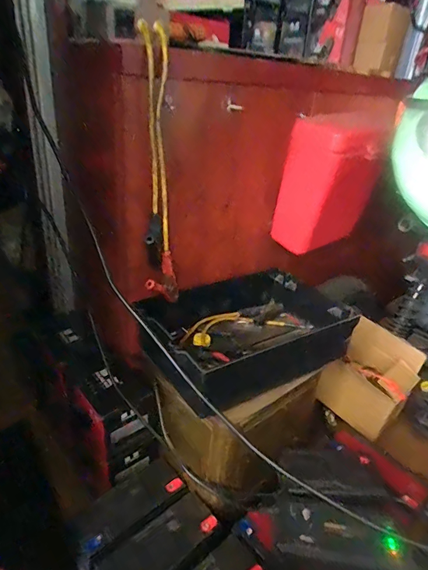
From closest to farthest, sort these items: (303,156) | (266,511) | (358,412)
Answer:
(266,511), (303,156), (358,412)

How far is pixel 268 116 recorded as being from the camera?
26.51 inches

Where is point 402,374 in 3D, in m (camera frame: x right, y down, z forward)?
(0.386, 0.184, 0.818)

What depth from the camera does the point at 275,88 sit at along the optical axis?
66.9cm

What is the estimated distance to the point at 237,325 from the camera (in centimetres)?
74.6

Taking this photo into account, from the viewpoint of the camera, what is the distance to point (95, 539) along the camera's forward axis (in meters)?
0.574

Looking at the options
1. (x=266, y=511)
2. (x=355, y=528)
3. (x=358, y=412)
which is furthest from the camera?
(x=358, y=412)

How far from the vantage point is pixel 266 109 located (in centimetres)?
66.9

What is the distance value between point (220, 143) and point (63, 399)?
1.616ft

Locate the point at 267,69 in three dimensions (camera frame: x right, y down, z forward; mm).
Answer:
(86, -348, 641)

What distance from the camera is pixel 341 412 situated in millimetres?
853

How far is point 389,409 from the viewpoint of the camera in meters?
0.784

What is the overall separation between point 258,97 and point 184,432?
22.24 inches

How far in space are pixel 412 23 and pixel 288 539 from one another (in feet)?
3.607

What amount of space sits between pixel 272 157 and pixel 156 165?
0.239m

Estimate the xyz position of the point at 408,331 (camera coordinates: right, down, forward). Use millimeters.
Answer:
(456, 109, 934)

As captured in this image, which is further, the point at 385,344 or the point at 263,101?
the point at 385,344

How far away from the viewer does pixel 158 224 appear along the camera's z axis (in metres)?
0.613

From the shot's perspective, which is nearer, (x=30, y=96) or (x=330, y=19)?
(x=30, y=96)

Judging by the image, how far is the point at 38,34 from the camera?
0.562 m

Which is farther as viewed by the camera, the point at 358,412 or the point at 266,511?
the point at 358,412

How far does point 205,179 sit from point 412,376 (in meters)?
0.577

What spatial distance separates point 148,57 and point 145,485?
0.627 metres
